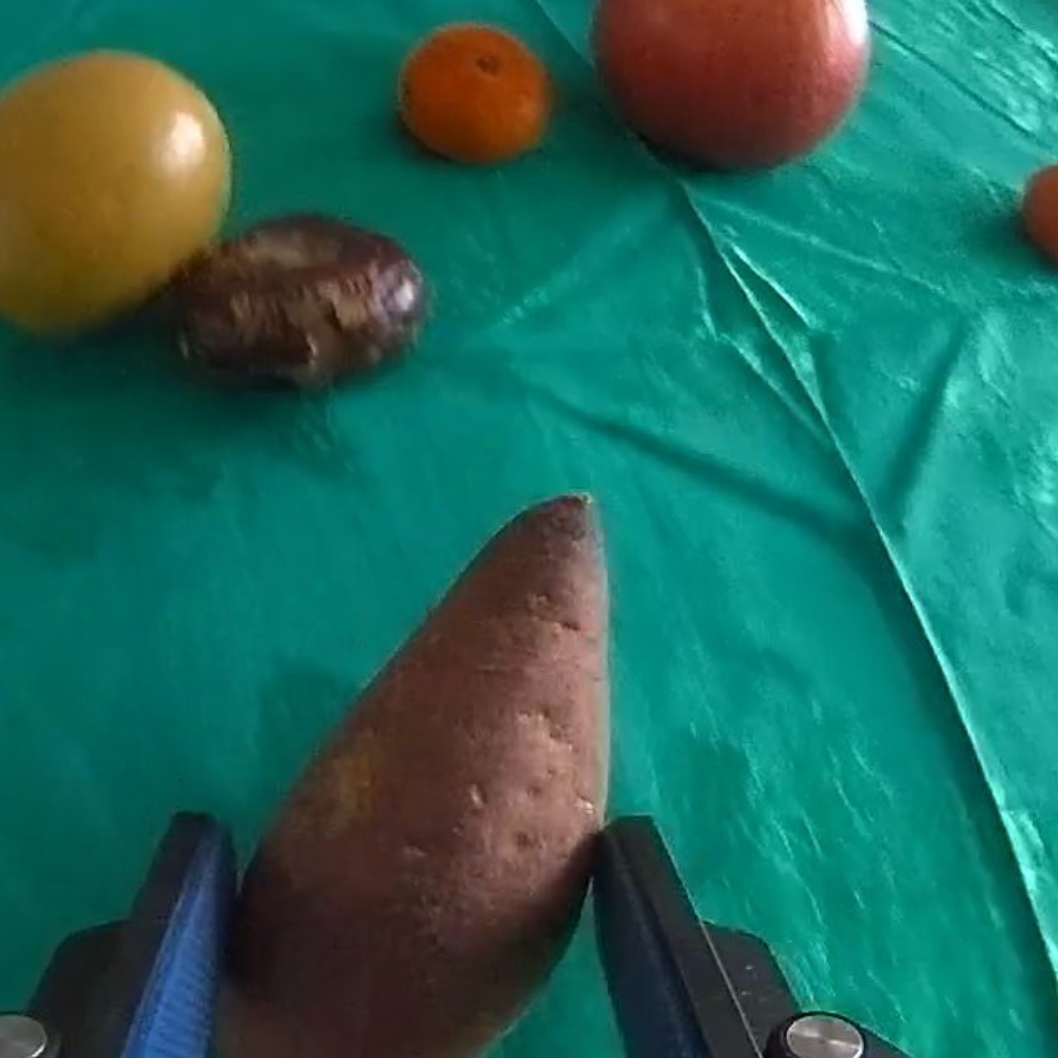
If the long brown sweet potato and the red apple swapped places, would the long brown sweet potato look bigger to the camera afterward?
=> no
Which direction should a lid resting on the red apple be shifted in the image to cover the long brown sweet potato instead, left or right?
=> left
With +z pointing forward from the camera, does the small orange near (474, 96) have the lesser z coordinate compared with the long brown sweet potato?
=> no
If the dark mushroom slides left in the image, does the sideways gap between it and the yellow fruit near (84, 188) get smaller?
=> yes
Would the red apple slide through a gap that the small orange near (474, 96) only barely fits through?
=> no
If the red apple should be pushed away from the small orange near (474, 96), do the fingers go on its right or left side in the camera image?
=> left
